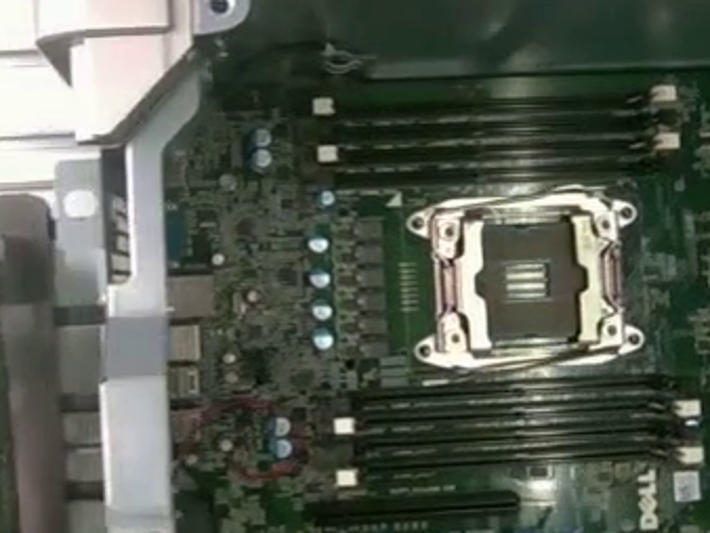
[INFO] far object point (288, 61) vs point (511, 244): Point (511, 244)
[INFO] greater camera distance (point (643, 351), point (141, 154)): Point (643, 351)
[INFO] range to point (555, 496): 37.6 centimetres
[INFO] depth reading for point (51, 385): 35.8 centimetres
[INFO] point (677, 242) → point (288, 61) length: 19.6 centimetres
